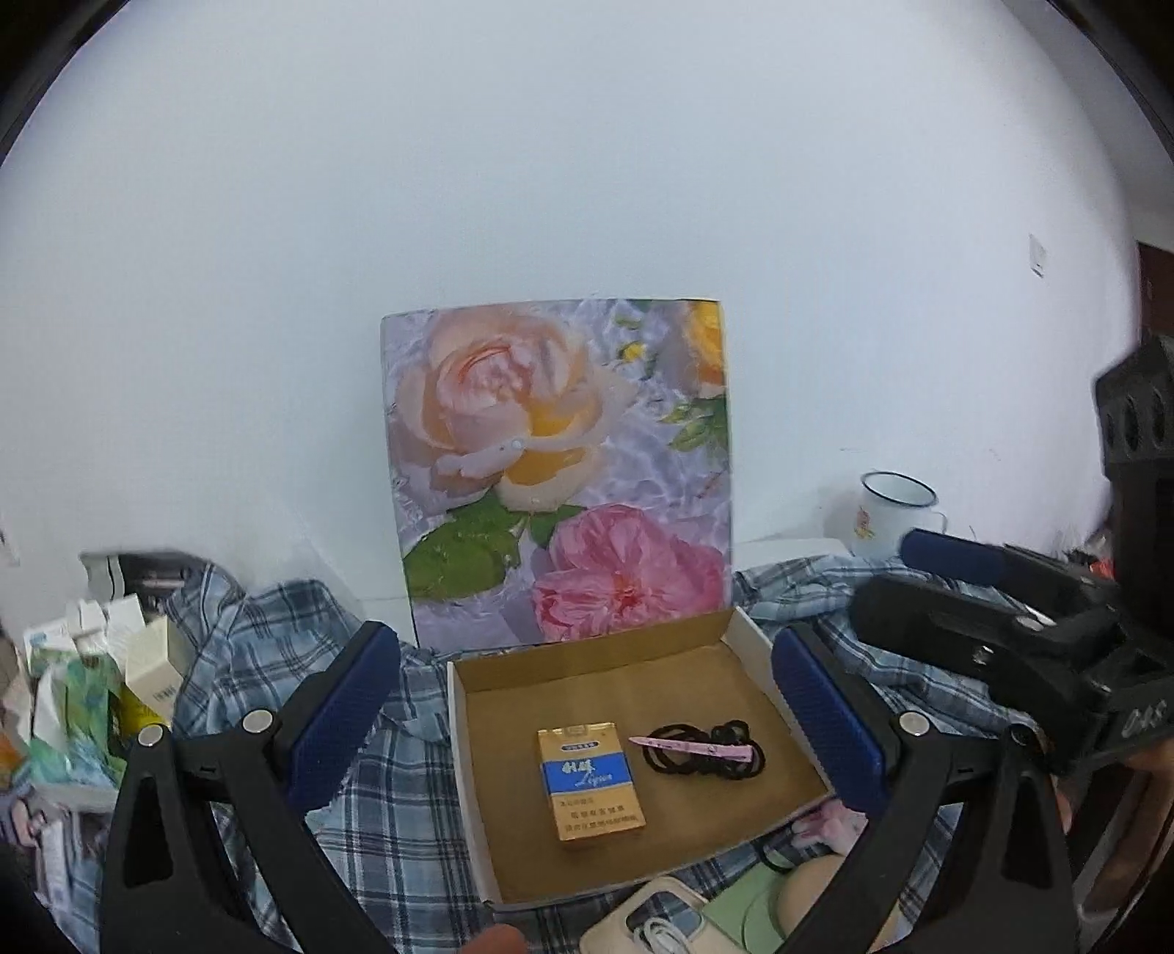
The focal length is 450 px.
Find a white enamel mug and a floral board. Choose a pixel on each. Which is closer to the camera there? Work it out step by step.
White enamel mug: at (894, 501), depth ≈ 43.0 cm
Floral board: at (560, 439), depth ≈ 36.6 cm
Depths: 36.6 < 43.0
Answer: floral board
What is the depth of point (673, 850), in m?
0.209
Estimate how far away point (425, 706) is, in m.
0.293
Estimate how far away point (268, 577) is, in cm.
40.8
